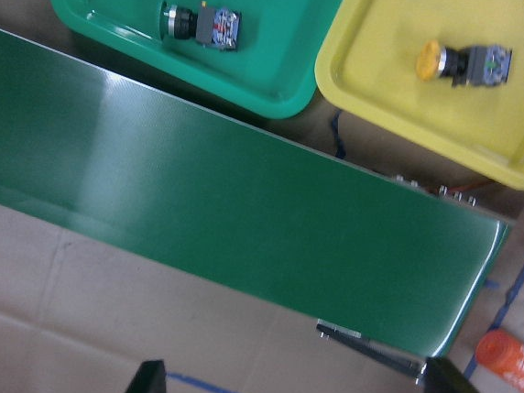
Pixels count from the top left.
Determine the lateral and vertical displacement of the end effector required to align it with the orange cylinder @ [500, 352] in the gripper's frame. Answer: Right 24.7 centimetres, down 11.9 centimetres
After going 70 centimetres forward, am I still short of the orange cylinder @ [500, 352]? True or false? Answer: False
